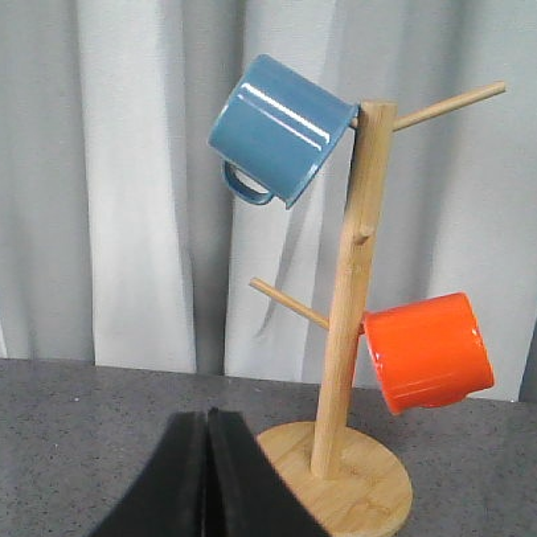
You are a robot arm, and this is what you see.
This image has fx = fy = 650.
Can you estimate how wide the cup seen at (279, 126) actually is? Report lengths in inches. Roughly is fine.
Approximately 3 inches
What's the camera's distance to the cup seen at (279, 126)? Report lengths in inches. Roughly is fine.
Approximately 15 inches
